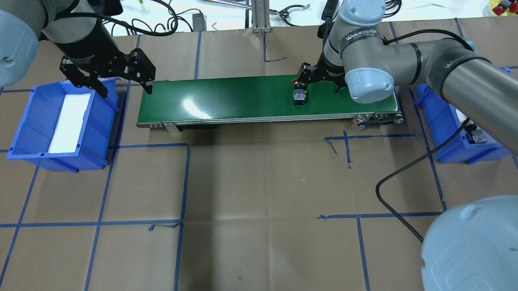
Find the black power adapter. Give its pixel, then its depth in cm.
(199, 21), 121.2 cm
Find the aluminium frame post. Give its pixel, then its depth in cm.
(260, 9), 97.5 cm
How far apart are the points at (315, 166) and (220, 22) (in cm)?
77.8
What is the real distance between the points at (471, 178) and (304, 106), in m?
0.515
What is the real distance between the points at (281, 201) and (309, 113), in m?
0.272
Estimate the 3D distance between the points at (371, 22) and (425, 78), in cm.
13.6
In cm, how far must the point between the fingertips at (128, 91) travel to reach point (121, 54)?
10.5
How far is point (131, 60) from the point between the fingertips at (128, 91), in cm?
10.7
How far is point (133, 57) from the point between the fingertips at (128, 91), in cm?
11.8
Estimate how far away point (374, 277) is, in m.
0.714
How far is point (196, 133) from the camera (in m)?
0.910
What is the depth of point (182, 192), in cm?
83.0
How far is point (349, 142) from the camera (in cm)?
87.0
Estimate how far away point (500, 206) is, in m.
0.203
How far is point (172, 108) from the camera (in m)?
0.872
